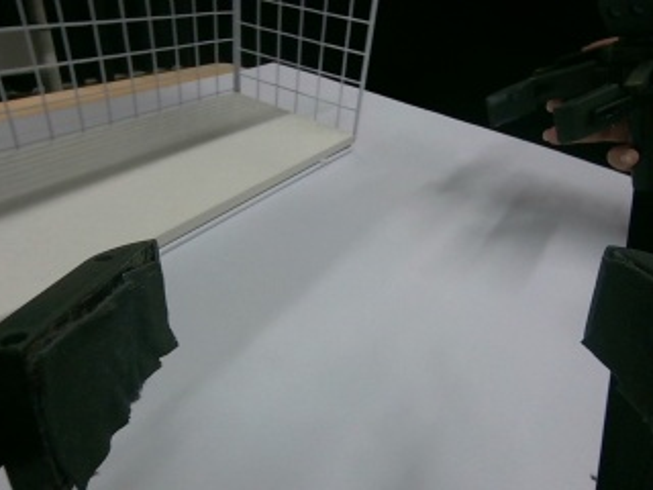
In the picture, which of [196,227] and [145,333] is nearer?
[145,333]

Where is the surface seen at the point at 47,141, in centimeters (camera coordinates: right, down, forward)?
(-21.6, -8.0, 34.5)

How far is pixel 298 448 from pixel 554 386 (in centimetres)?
13.6

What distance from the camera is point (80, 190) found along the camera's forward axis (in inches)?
11.61

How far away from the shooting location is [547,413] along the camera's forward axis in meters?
0.211

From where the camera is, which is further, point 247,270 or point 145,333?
point 247,270

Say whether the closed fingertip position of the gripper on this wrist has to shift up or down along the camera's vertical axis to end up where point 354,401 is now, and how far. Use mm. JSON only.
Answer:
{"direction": "down", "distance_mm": 65}

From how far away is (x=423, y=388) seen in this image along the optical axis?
0.215 metres

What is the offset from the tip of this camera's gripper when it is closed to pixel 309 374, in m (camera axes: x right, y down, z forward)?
(-0.020, 0.055, 0.100)

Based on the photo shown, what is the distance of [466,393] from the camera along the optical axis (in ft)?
0.707

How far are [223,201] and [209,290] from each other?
0.079 meters

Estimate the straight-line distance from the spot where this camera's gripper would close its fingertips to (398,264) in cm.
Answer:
18.5

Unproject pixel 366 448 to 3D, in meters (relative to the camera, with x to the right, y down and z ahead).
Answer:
(0.017, 0.086, 0.187)

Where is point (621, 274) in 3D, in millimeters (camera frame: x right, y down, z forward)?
(55, 6, 82)

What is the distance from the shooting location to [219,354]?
217 mm

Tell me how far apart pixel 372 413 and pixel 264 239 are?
0.142 meters

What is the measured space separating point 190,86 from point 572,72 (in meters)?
0.403

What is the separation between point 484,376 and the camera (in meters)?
0.225

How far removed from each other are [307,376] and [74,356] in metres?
0.158

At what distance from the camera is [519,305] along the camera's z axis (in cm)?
27.5

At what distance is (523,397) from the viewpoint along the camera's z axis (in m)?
0.217

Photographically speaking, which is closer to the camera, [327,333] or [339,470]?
[339,470]

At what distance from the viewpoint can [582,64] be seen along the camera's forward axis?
0.327 m

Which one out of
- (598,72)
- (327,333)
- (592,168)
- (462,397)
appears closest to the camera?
(462,397)

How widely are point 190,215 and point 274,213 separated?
6.3cm

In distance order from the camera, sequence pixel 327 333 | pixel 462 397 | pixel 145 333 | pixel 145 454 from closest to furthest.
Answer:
pixel 145 333 < pixel 145 454 < pixel 462 397 < pixel 327 333

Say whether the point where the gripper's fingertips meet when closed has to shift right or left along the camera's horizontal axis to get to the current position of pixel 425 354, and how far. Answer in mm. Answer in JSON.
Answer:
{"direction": "right", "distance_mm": 40}
